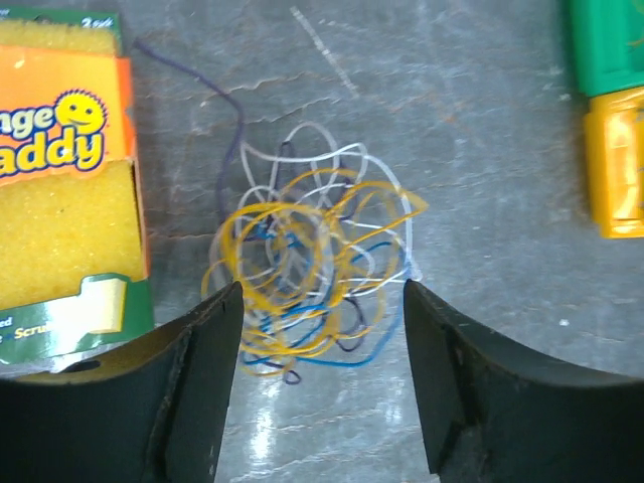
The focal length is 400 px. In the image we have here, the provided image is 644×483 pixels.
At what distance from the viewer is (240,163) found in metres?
0.240

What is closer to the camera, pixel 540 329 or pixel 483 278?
pixel 483 278

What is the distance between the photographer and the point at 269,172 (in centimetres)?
24.7

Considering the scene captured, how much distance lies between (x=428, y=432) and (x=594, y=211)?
1.133 ft

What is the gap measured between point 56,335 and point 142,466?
0.102 meters

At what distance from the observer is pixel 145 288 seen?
16.1cm

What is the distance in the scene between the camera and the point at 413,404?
293 mm

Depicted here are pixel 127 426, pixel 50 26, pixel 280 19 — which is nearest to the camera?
pixel 127 426

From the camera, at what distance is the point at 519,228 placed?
1.088 feet

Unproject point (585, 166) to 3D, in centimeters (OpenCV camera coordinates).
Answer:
(23.8, -7.1, 36.3)

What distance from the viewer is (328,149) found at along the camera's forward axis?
26.2cm

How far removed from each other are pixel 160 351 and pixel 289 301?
6.70 inches

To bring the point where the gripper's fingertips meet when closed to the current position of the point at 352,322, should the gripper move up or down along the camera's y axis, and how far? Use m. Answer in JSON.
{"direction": "down", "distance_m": 0.036}

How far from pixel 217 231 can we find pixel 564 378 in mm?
204

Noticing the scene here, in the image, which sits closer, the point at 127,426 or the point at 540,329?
the point at 127,426

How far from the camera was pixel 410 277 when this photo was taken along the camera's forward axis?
0.289 meters

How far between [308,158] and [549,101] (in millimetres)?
235

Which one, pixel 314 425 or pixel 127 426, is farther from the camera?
pixel 314 425

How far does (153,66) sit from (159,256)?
106 mm

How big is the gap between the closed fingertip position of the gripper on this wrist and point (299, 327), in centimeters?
11.5

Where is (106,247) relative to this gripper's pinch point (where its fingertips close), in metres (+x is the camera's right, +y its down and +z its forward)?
(-0.085, -0.018, 0.005)

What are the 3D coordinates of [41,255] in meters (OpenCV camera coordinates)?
(-0.107, 0.005, 0.146)

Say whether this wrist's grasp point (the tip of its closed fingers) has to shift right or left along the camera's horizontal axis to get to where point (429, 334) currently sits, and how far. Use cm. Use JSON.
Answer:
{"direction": "right", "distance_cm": 3.1}

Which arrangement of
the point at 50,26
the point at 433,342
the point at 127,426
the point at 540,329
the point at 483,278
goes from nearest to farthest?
1. the point at 127,426
2. the point at 433,342
3. the point at 50,26
4. the point at 483,278
5. the point at 540,329

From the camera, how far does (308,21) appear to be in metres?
0.255

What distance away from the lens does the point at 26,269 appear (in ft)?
0.473

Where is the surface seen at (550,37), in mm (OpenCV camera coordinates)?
(195, -179, 341)
